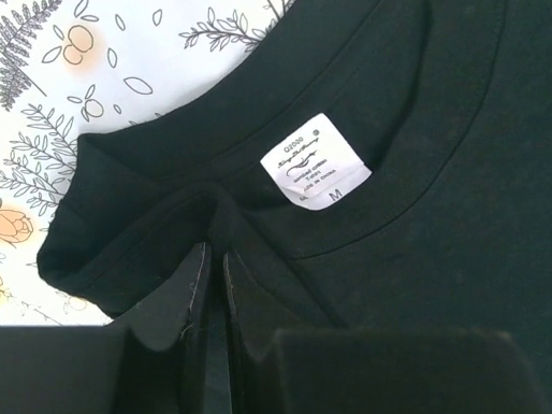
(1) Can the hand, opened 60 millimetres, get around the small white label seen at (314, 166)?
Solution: yes
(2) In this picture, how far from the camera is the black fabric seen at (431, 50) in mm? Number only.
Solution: 144
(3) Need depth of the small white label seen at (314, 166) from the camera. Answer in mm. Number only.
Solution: 160
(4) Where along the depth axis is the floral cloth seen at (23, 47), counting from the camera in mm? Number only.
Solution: 144
